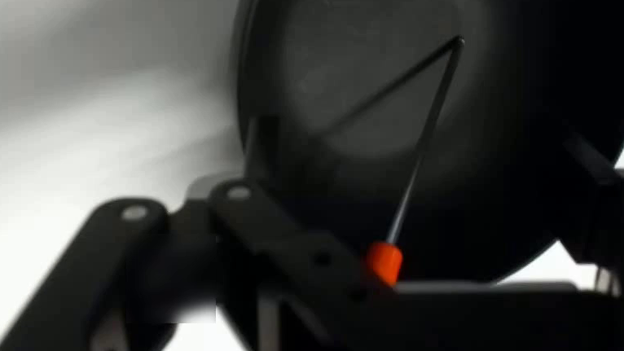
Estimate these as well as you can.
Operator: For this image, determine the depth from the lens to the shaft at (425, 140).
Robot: 10.3 in, roughly.
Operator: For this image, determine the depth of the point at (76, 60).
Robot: 7.7 in, roughly.
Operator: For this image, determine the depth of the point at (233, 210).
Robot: 4.4 in, roughly.
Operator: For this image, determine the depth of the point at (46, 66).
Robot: 7.6 in, roughly.
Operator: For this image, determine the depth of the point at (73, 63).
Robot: 7.7 in, roughly.
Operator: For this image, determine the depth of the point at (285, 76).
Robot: 9.2 in, roughly.
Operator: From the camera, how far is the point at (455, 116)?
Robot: 10.6 in or so.
